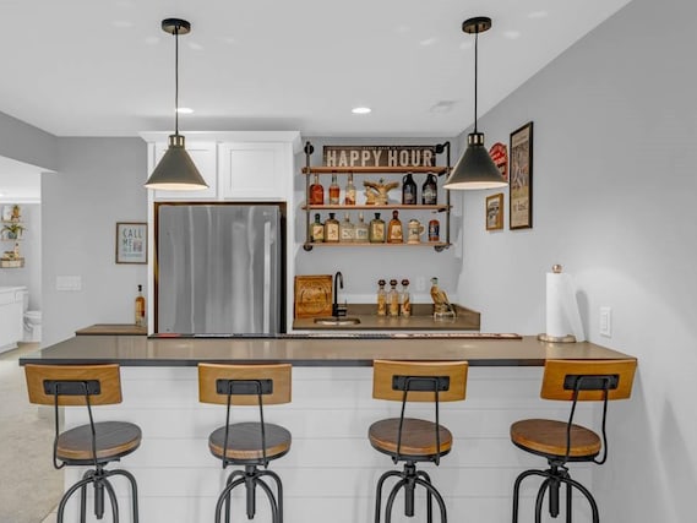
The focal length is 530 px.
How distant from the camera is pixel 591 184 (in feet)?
7.99

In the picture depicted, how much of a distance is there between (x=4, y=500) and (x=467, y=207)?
3.74 metres

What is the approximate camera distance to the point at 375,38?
2.45 meters

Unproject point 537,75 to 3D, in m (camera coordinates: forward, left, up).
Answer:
(2.94, -1.04, 1.03)

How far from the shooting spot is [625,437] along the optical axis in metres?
2.22

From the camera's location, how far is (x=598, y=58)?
236 centimetres

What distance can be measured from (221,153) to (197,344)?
6.67ft

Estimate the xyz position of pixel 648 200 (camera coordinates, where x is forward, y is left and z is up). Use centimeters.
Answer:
(205, -114, 23)

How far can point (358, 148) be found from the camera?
4.43 meters

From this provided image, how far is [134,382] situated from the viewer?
2.40 meters

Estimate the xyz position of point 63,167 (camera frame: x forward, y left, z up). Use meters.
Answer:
(4.47, 2.47, 0.82)

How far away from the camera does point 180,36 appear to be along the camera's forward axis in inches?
94.9

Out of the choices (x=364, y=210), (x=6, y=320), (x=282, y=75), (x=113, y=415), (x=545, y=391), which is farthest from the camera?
(x=6, y=320)

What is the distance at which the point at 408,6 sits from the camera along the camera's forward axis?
2.15m

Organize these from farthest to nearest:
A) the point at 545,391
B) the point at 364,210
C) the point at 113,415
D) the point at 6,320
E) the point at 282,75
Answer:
the point at 6,320
the point at 364,210
the point at 282,75
the point at 113,415
the point at 545,391

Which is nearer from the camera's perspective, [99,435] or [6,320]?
[99,435]

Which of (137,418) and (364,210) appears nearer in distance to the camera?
(137,418)

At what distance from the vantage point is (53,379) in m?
1.96

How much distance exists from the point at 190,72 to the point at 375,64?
40.3 inches

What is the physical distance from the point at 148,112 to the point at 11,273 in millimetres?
5802

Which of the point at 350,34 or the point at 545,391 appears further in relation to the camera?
the point at 350,34

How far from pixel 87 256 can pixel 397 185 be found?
2.74 m

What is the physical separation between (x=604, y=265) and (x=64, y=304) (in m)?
4.19
